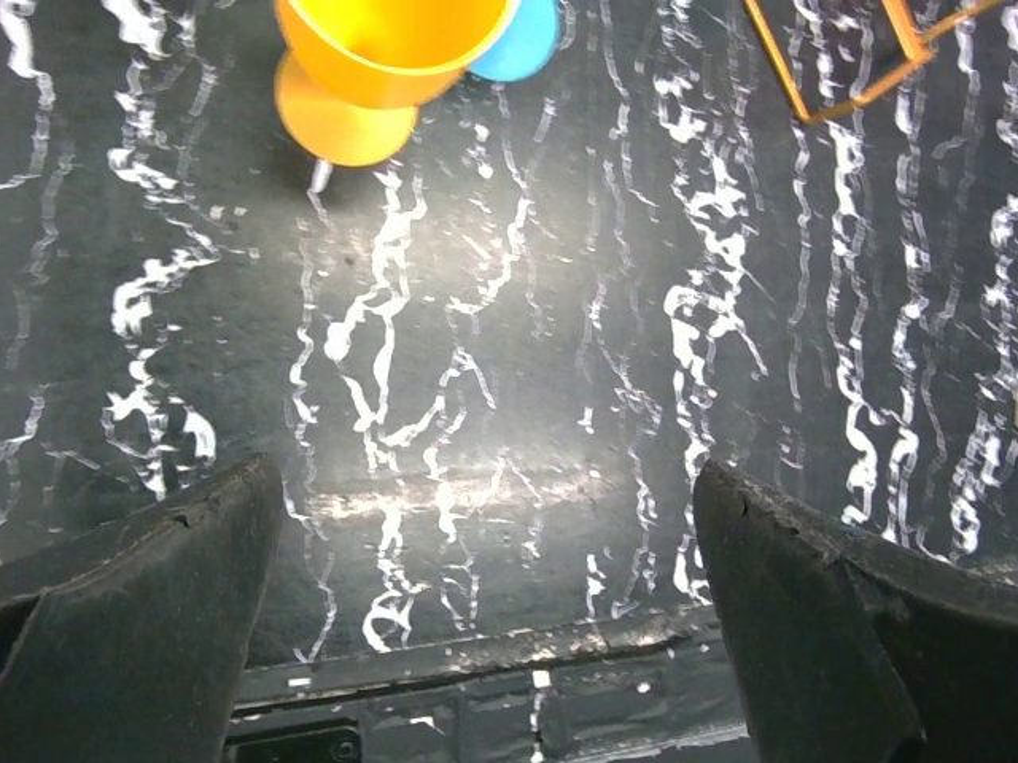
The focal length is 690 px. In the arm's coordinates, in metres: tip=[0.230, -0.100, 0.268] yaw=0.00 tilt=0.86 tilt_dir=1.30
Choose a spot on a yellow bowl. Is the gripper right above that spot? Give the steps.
Yellow bowl: pixel (412, 30)
Spot straight below the gripper: (358, 396)
Gap right in the picture ≈ 0.015 m
Gap up in the picture ≈ 0.168 m
Picture right, in the arm's axes = (cos(yaw), sin(yaw)) = (cos(0.00), sin(0.00)) = (1.000, 0.000)
Picture up, in the arm's axes = (-sin(yaw), cos(yaw)) = (0.000, 1.000)
Move = gap right × picture right + gap up × picture up = 0.015 × (1.000, 0.000) + 0.168 × (0.000, 1.000) = (0.015, 0.168) m
New position = tip + move = (0.230, -0.100) + (0.015, 0.168) = (0.245, 0.068) m
Length of the move = √(0.015² + 0.168²) = 0.169 m
Lined up (within 0.02 m)? 0.169 ≥ 0.02, so no
